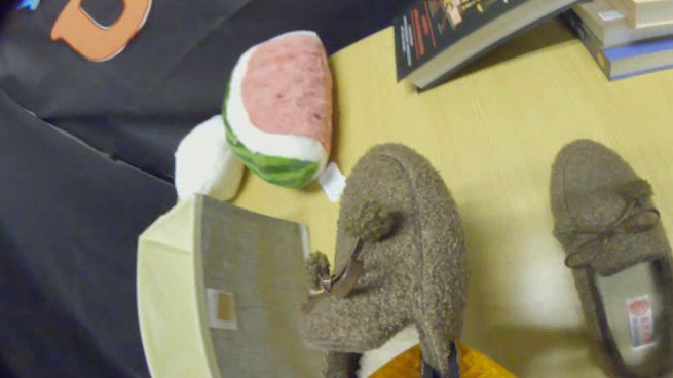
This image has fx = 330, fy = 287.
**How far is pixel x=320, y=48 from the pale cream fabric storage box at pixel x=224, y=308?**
About 45.0 centimeters, straight-line.

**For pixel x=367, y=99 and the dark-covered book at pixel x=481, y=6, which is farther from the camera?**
Pixel x=367, y=99 is further.

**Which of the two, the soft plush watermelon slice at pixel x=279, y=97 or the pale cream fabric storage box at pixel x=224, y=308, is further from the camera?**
the soft plush watermelon slice

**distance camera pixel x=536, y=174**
Estimated at 27.8 centimeters.

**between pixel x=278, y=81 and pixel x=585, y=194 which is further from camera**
Pixel x=278, y=81 is more distant.

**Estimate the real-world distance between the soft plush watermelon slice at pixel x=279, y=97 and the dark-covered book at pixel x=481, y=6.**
Straight line: 27.7 centimeters.

